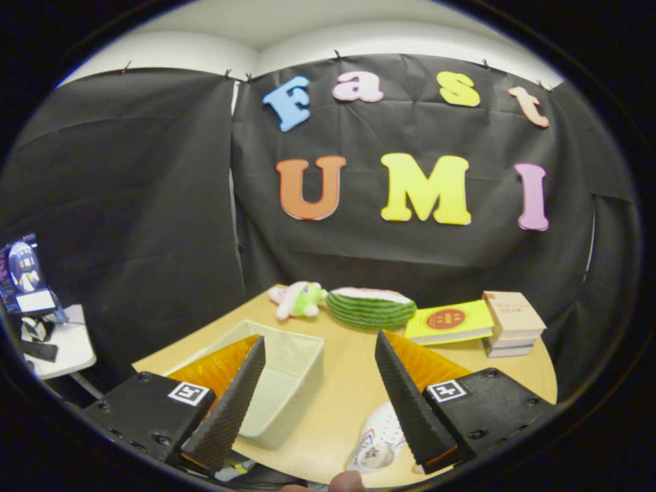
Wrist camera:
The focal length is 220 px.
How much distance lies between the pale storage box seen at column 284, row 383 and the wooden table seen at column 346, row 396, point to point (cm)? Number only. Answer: 14.7
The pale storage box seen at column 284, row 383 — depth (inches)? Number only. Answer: 16.1
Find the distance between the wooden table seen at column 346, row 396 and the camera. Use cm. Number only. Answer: 37.7
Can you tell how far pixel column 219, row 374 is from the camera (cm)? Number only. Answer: 8.3
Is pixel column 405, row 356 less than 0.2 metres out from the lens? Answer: yes
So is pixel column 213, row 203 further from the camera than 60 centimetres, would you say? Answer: yes
